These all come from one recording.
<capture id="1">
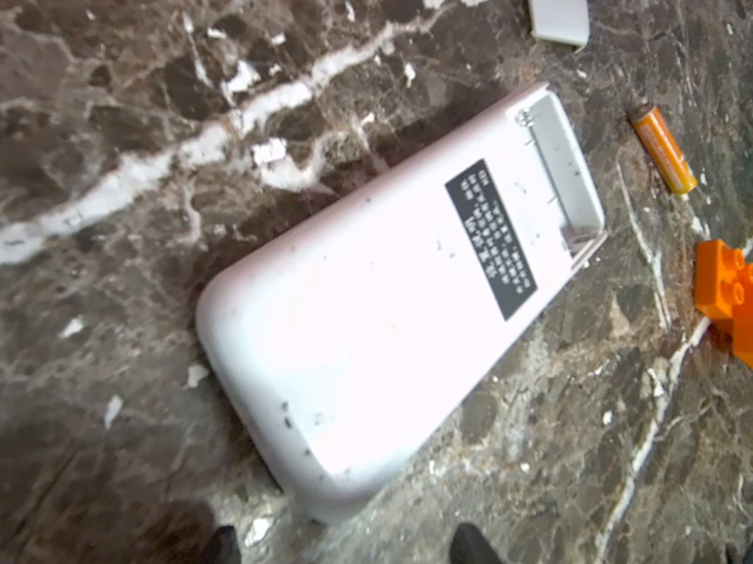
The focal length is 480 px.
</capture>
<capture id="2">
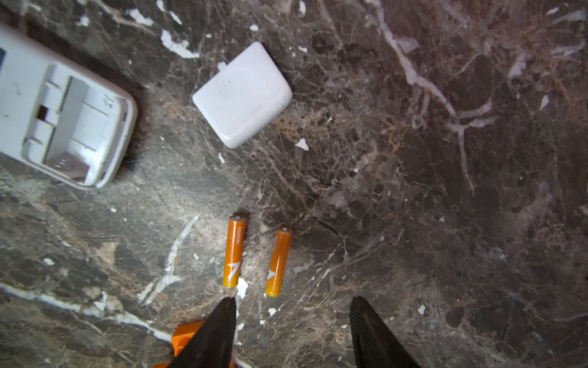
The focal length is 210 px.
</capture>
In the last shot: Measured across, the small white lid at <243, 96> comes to 4.9 centimetres.
